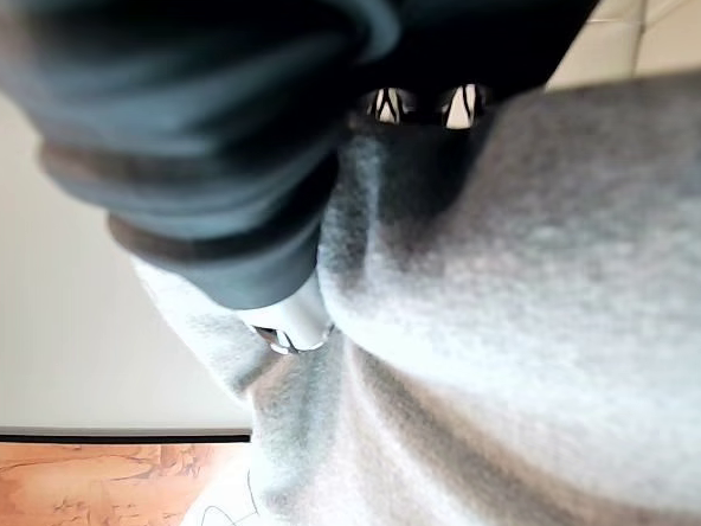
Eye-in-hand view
Find out if the point at (441, 378) is farther than 5 cm from the camera
True or false?
=> true
Find out if the point at (477, 201) is farther than 20 cm from the camera
True or false?
=> false
Find out if the point at (661, 155) is farther than 10 cm from the camera
True or false?
=> false
Find out if the point at (480, 358) is farther than 20 cm from the camera
True or false?
=> false
Find out if the point at (695, 440) is farther than 3 cm from the camera
True or false?
=> true
Find out if the point at (62, 170) is farther than 10 cm from the camera
True or false?
=> false
How far off is the point at (238, 205) from whoever took this picture? (in cm) Digits only.
=> 7.1
How far does the point at (480, 358) sit from the point at (477, 201)? (in cm) Digits only.
=> 3.5
